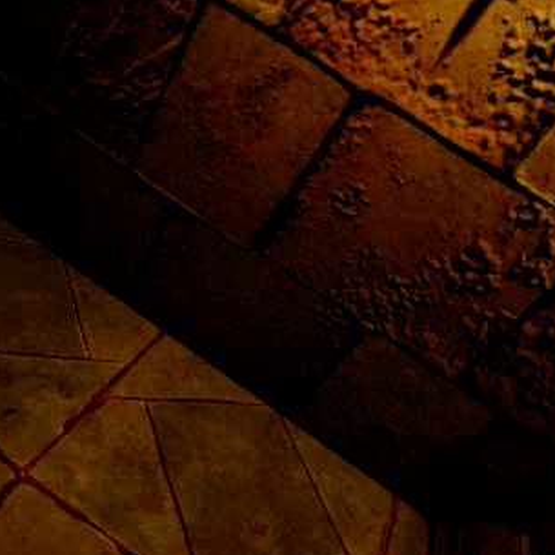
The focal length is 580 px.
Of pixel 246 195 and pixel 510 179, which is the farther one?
pixel 246 195

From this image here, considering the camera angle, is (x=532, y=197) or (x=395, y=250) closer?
(x=532, y=197)

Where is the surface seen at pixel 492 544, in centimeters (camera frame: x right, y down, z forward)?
(72, 93, 209)

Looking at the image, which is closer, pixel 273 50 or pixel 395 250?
pixel 273 50

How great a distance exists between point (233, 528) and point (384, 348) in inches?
32.0

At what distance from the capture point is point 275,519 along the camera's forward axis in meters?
1.94

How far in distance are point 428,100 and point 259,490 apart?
1.33 meters

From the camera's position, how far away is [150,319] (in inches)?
93.7

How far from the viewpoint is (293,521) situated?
197cm

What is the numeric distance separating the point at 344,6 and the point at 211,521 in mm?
1567

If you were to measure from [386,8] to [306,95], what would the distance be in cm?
30

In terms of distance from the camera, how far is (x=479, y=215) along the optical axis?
1.89 metres

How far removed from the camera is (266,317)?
87.3 inches

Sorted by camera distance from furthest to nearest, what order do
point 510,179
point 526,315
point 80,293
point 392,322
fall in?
point 80,293 → point 392,322 → point 526,315 → point 510,179

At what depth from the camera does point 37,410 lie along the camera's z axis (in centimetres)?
175

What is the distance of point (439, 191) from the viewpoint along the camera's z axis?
1.89m

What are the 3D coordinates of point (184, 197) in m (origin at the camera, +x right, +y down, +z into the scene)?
(-0.35, -0.28, 2.13)

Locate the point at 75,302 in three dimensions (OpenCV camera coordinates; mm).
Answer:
(-811, 102, 2233)

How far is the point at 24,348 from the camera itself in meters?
1.92

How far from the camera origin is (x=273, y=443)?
87.3 inches

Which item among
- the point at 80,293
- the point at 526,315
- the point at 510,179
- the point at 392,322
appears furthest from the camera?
the point at 80,293

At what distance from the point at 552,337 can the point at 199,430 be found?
1.17 metres

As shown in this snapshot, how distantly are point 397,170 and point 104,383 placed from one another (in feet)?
3.89
